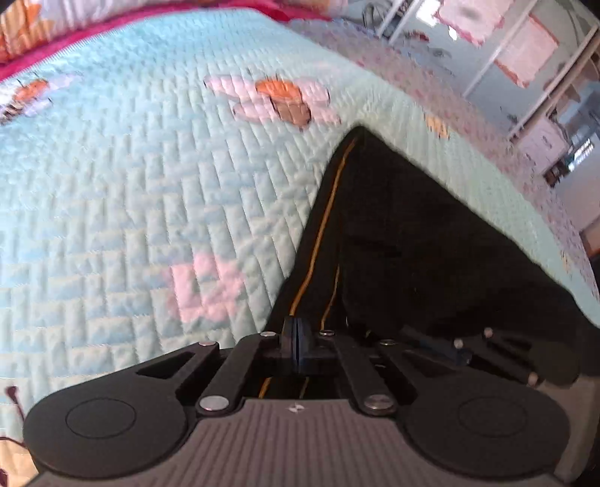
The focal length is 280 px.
Prompt: Camera-wise, the surface at (241, 239) or the surface at (361, 172), which is closer? Answer in a sentence.
Response: That would be the surface at (241, 239).

Prompt: How far is the surface at (453, 46) located from the surface at (98, 182)? Round it. Tell me briefly.
Response: 222 cm

Prompt: Would you say the surface at (98, 182) sits under 8 cm away from the camera?
Response: No.

